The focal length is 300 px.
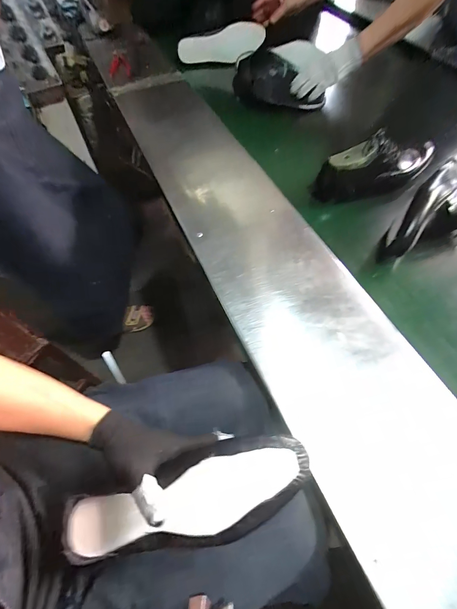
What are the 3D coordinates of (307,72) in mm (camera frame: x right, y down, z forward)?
(226, -663, 865)

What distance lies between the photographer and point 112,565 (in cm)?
33.9

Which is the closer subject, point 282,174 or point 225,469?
point 225,469

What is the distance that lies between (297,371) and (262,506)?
17.9 cm

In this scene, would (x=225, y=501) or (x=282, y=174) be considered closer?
(x=225, y=501)

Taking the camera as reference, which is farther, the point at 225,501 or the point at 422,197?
the point at 422,197

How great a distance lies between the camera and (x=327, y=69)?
857mm

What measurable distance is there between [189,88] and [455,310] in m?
0.88

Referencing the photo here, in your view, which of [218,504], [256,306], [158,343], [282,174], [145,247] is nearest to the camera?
[218,504]

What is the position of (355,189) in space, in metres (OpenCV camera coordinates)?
(0.279, -0.252, 0.666)

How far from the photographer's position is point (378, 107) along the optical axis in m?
1.22

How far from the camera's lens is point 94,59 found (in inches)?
46.98

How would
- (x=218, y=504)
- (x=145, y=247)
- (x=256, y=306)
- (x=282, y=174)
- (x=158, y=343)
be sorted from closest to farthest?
(x=218, y=504) → (x=256, y=306) → (x=282, y=174) → (x=145, y=247) → (x=158, y=343)

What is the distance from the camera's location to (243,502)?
0.33 m

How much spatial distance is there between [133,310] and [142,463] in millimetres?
929

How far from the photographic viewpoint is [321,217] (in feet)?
2.32

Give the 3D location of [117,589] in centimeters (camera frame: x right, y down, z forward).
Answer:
(-12.3, 31.6, 33.6)

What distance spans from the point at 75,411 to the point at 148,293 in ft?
2.89

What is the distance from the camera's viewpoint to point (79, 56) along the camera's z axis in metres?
1.16

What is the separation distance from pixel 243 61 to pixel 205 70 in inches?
5.99

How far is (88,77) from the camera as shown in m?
1.19

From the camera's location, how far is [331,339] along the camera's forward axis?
462 millimetres

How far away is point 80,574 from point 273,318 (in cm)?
39.9
